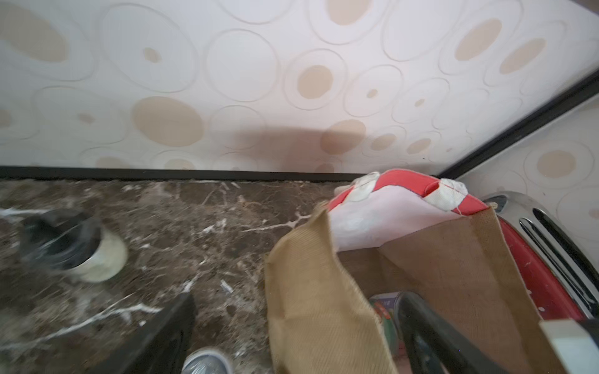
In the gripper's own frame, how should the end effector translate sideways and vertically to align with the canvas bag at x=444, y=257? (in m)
0.221 m right and 0.143 m down

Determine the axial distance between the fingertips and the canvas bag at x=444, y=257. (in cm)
17.2 cm

